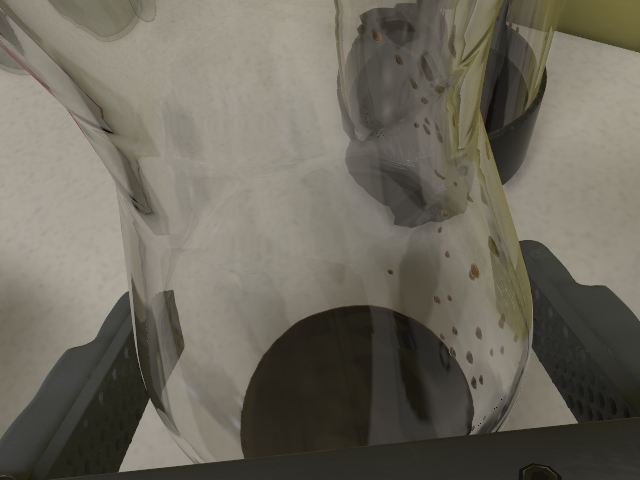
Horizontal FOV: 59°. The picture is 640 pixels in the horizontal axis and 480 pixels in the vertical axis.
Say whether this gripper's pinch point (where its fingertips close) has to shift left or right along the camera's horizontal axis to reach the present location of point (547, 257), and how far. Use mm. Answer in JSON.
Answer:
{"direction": "right", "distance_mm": 54}

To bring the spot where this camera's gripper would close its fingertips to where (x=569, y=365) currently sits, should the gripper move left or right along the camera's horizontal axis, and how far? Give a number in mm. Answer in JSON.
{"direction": "right", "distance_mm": 48}

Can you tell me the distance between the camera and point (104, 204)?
0.33 metres

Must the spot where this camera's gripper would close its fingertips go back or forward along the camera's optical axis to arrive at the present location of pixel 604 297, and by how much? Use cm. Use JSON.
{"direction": "back", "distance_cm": 4.0}

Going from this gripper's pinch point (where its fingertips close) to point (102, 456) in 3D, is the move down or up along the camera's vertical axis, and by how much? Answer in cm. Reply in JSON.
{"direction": "down", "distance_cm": 2.8}

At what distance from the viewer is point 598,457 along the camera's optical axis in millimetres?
67

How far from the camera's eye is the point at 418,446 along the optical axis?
7.3 centimetres

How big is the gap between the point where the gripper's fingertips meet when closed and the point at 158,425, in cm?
14.0

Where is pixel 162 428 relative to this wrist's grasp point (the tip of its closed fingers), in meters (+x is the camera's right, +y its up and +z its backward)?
(-0.075, -0.069, -0.094)

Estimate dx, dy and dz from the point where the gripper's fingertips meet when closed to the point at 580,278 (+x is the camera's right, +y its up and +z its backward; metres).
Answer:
(0.121, -0.002, -0.108)

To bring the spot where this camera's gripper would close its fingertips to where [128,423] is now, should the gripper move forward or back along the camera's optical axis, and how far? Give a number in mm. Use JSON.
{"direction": "back", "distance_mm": 32}

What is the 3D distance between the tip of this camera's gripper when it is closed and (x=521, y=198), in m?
0.17

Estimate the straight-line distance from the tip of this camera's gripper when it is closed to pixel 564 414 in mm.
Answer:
138

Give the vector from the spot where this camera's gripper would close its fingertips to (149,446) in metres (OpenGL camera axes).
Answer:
(-0.080, -0.076, -0.090)

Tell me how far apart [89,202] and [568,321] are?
0.29 m

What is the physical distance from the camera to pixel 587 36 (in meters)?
0.36

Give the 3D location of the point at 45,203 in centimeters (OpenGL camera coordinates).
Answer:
(-16.3, 2.2, -33.6)

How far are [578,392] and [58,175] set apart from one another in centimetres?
32.3

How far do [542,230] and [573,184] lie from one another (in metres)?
0.04

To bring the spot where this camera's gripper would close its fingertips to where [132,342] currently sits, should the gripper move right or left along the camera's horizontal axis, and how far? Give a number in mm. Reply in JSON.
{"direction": "left", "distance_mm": 50}
